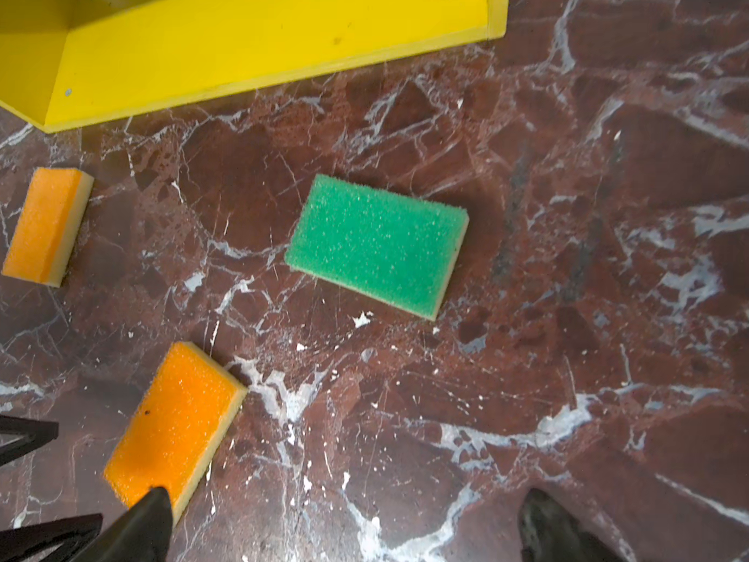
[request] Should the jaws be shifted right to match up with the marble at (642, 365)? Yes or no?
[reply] Yes.
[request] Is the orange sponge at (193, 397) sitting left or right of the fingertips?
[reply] left
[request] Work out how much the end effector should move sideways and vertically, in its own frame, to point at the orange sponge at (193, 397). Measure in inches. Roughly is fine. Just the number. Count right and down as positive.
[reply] (-4, 4)
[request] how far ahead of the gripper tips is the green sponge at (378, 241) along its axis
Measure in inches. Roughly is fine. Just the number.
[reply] 7
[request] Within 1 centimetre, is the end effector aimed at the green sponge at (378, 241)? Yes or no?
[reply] No.
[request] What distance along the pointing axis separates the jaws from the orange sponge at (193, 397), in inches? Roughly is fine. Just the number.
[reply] 6
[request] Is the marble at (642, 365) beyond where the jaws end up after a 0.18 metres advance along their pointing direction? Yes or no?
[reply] No.
